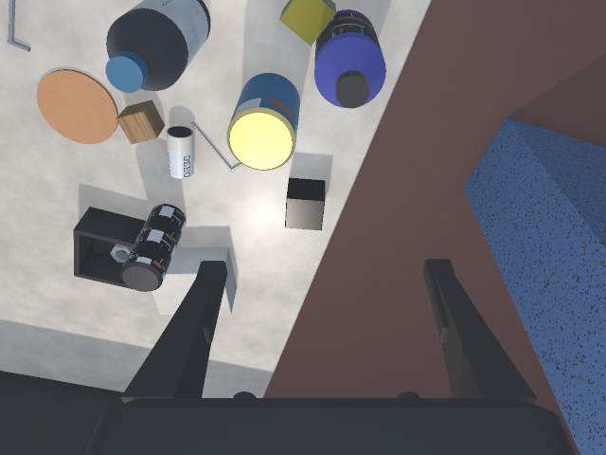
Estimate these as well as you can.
- Give me the depth of the battery at (180, 152). Answer in cm.
= 57.5
- Of the two, the hex key at (215, 150) and the cube at (308, 17), which one is farther back?
= hex key
- From this vantage point, how far off is the block at (305, 204)? Answer in cm.
= 59.5
- I'm checking: the bottle at (348, 61) further than 70 cm from the camera? Write 1 for yes and 0 for no.
= 0
- Which sits closer to the camera, the surface at (532, 45) or the can at (265, 122), in this frame?
= can at (265, 122)
- What distance is there between the cube at (308, 17) and the block at (305, 204)? Answer in cm.
= 22.8
- Quick one: depth of the surface at (408, 79)? Answer in cm.
= 141.5
